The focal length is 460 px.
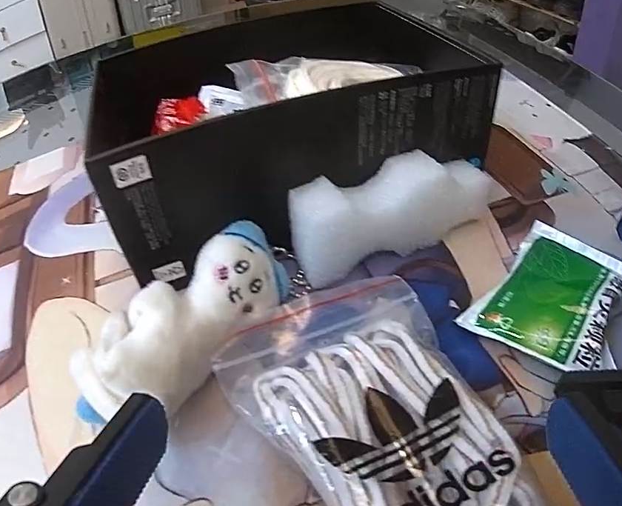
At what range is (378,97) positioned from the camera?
0.545 feet

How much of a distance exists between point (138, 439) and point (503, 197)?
0.206 meters

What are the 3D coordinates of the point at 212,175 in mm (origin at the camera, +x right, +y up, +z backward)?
(-36, 28, -162)

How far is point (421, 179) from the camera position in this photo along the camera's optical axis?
178 millimetres

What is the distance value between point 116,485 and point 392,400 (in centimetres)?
8.0

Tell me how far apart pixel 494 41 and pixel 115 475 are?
1.663 ft

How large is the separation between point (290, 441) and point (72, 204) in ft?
0.658

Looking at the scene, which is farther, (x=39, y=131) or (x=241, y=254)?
(x=39, y=131)

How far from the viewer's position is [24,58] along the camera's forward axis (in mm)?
1441

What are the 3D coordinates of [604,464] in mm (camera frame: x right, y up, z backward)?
(58, -43, -70)

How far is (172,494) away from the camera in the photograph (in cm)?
13.1

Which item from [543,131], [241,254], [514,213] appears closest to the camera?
[241,254]

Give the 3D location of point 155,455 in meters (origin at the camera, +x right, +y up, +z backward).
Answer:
(-0.039, -0.049, -0.100)

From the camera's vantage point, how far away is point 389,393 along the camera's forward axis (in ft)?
0.431

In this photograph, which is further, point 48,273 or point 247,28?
point 247,28

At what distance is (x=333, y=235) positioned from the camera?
0.559ft

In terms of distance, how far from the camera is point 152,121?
24.6 centimetres

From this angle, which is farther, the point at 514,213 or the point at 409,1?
the point at 409,1

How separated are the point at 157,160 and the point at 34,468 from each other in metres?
0.125

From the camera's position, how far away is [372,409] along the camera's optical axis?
125 mm

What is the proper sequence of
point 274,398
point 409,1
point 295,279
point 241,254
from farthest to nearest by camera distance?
point 409,1 → point 295,279 → point 241,254 → point 274,398

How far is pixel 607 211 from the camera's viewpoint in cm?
21.3

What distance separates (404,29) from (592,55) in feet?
4.302
